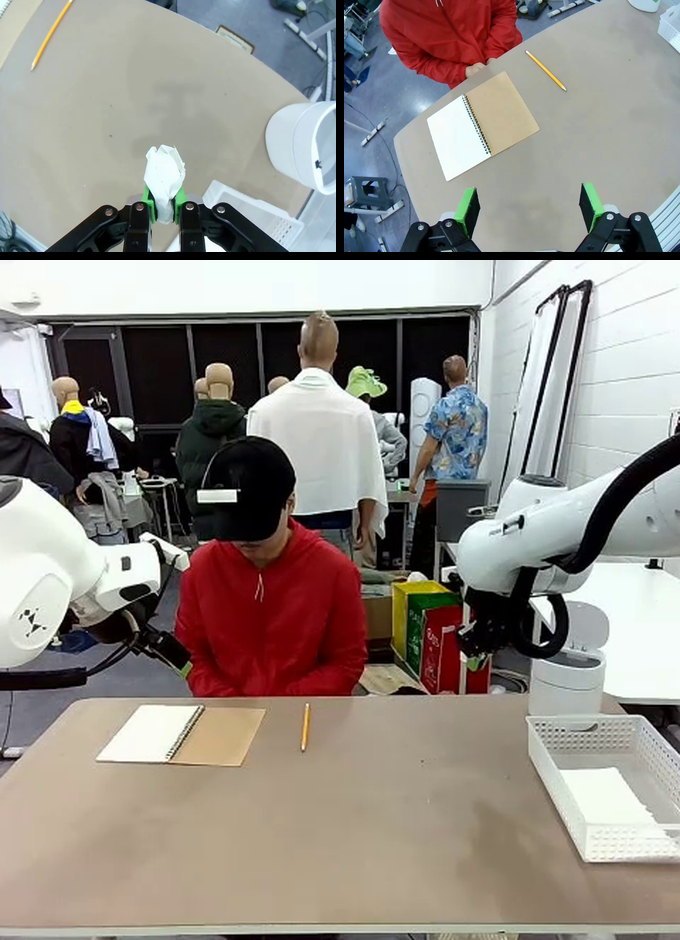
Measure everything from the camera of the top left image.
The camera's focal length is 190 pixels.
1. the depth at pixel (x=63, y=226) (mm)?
337 mm
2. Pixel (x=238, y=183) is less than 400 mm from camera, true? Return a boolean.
True
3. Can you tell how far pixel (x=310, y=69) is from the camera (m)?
1.226 m
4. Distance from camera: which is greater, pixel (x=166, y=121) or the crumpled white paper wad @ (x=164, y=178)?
Pixel (x=166, y=121)
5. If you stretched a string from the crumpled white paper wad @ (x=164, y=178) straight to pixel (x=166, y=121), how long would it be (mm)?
207 mm
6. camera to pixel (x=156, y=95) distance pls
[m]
0.320 m
